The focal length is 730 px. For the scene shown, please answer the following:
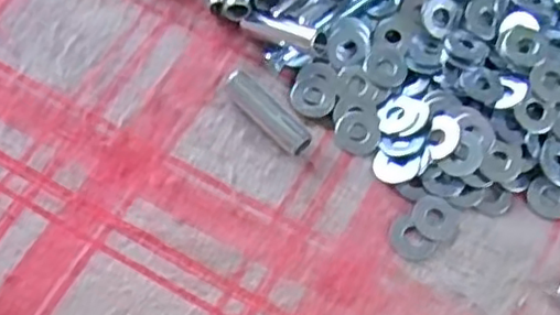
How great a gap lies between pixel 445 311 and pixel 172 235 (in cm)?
11.0

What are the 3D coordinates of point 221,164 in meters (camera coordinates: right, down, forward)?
(-0.024, 0.003, 0.300)

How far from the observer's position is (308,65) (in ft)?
1.039

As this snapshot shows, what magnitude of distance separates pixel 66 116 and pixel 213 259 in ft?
0.289

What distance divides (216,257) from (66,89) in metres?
0.098

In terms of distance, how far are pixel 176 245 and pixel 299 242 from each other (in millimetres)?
48

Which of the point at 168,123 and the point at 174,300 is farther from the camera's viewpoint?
the point at 168,123

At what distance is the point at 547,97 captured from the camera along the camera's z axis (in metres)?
0.303

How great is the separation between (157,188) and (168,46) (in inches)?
2.65

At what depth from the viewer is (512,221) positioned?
0.296 meters

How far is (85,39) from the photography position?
0.318 metres

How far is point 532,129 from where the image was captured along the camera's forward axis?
30.2 cm

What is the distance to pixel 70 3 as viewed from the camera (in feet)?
1.063

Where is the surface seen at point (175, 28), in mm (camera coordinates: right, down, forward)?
(-46, -58, 325)

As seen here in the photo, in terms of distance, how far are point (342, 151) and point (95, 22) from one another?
0.404 ft

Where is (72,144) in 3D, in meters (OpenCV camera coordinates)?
(-0.086, -0.005, 0.299)

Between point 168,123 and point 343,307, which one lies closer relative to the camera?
point 343,307

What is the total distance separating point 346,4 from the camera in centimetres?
32.4

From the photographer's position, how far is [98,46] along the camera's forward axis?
1.040ft

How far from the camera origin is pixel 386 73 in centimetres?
31.6
